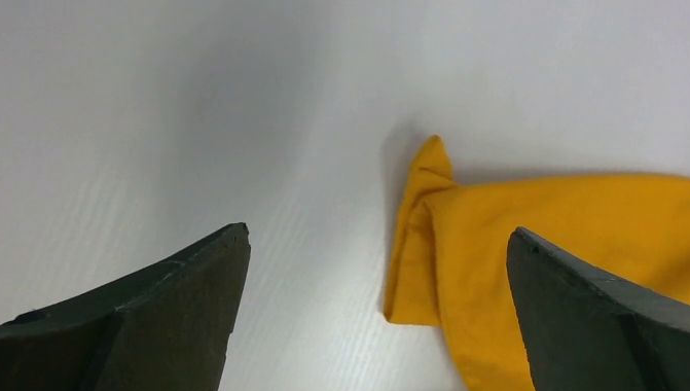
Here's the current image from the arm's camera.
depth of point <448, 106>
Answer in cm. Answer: 27.4cm
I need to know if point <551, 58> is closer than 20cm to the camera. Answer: nope
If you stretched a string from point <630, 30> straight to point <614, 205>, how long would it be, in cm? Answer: 12.6cm
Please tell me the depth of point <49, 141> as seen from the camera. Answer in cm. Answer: 23.0cm
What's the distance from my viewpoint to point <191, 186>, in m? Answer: 0.246m
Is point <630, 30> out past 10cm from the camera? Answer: yep
